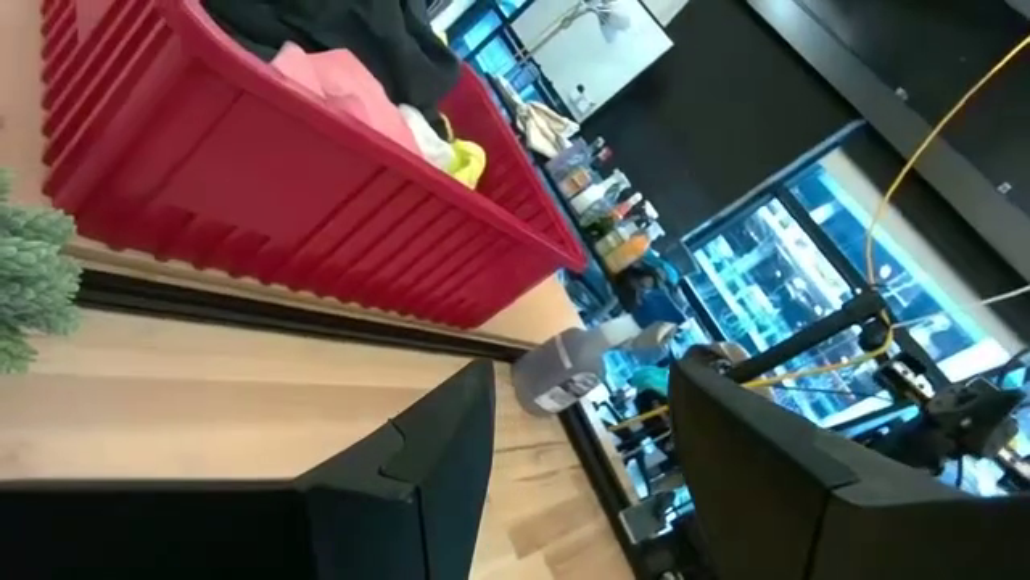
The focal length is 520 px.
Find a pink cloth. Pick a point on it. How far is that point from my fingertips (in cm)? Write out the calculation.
Where the fingertips would meet: pixel (568, 386), depth ≈ 11.0 cm
Pink cloth: pixel (330, 73), depth ≈ 54.0 cm
Forward = object depth - fingertip depth = 54.0 - 11.0 = 43.0 cm
Right of the fingertips ≈ -20.7 cm
Down from the fingertips ≈ -25.0 cm
Total distance = sqrt(forward^2 + right^2 + down^2) = sqrt(43.0^2 + (-20.7)^2 + (-25.0)^2) = 53.9 cm
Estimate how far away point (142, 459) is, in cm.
33.7
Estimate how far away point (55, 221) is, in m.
0.28
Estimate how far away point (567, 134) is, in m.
2.48
